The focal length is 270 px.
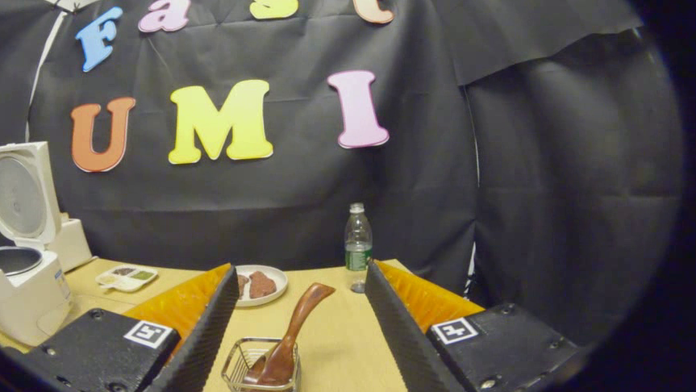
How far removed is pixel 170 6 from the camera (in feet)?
1.80

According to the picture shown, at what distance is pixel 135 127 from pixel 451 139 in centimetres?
109.3

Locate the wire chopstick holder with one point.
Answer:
(263,378)

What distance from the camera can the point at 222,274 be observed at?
13.2cm

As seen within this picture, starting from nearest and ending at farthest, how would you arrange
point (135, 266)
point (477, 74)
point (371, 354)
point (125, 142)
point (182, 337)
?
point (182, 337), point (371, 354), point (135, 266), point (125, 142), point (477, 74)

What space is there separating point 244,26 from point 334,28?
0.32 meters

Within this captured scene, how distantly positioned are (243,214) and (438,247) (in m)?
0.69

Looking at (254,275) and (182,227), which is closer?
(254,275)

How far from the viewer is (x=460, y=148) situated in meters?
0.86

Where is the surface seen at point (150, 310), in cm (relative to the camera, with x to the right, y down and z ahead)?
(-7.9, 6.1, 7.6)

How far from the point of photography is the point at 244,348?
10.11 inches

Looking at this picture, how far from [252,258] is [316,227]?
0.23m

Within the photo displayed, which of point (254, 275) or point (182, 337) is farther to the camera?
point (254, 275)

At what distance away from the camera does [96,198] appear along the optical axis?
0.56 metres

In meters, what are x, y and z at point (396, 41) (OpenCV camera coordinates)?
(0.204, -0.608, 0.761)

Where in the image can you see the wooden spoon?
(289, 338)

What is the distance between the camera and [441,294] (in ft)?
0.38

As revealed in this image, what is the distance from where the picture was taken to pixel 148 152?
630 millimetres

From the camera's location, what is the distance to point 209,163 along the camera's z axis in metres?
0.70
